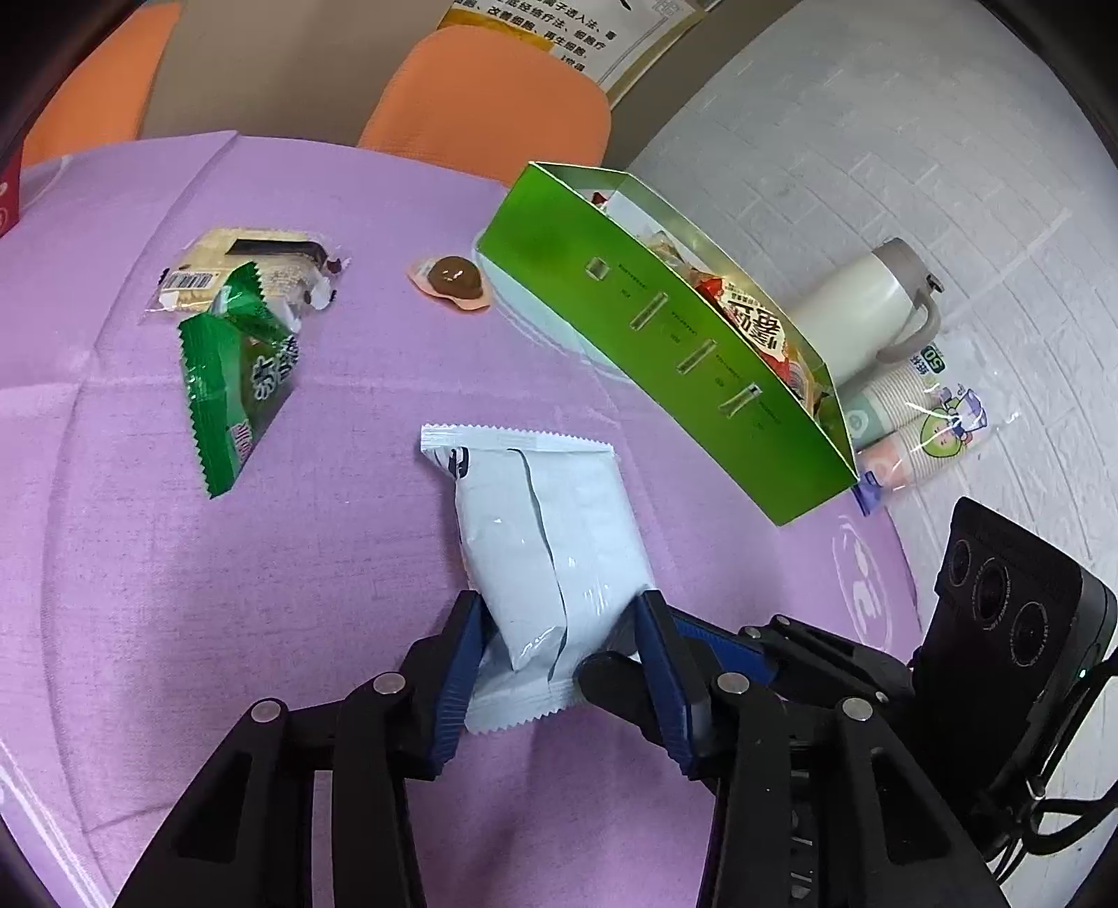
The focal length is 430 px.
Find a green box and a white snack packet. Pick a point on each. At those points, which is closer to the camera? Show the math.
Green box: at (789, 458), depth ≈ 23.8 cm
White snack packet: at (553, 550), depth ≈ 11.8 cm
Depths: 11.8 < 23.8
Closer to the camera: white snack packet
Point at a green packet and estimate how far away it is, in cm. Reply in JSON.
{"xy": [238, 351], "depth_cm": 8.9}
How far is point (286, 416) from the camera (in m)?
0.124
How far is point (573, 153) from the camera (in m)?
0.507
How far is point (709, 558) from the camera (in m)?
0.212
